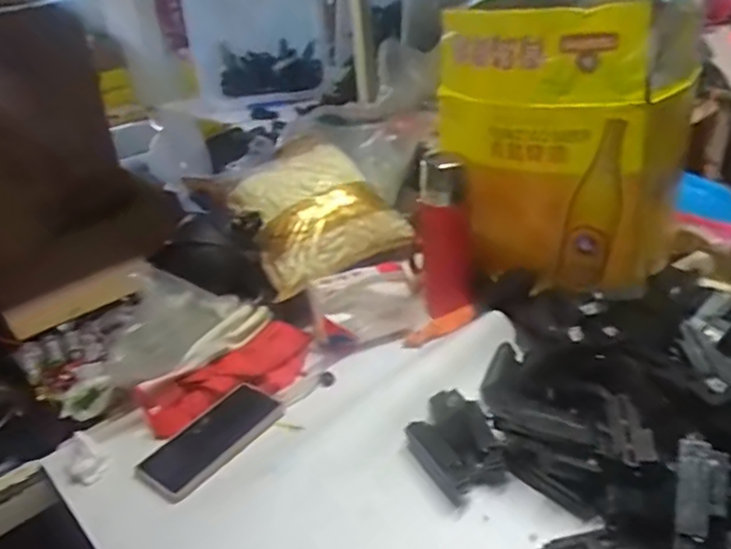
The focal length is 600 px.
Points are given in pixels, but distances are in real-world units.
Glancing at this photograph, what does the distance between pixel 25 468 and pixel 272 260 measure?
0.384 m

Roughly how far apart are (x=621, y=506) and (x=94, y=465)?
0.525m

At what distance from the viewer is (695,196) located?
1293 millimetres

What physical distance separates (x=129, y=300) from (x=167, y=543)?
1.143 feet

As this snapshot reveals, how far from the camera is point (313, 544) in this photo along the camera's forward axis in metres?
0.566

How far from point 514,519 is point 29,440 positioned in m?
0.553

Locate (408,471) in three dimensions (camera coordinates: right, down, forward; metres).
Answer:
(0.044, 0.202, 0.621)

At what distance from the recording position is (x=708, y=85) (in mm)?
1648

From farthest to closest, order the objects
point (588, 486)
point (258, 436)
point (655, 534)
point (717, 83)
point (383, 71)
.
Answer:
1. point (717, 83)
2. point (383, 71)
3. point (258, 436)
4. point (588, 486)
5. point (655, 534)

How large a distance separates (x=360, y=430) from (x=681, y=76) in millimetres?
578

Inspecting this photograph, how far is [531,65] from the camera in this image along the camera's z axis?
28.72 inches

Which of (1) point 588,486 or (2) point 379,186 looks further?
(2) point 379,186

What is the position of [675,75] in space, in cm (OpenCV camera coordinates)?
(37.6, -24.2, 73.4)

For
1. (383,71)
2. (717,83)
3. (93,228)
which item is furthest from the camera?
(717,83)

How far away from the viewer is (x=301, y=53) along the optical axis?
8.051 ft

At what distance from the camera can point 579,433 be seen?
0.583 metres

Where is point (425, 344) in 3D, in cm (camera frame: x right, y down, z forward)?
(8.0, 9.3, 80.0)

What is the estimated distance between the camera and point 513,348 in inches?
30.43

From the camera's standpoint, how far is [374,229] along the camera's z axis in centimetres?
88.6

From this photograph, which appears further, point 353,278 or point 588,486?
point 353,278

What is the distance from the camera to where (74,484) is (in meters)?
0.649

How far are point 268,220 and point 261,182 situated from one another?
0.312 ft
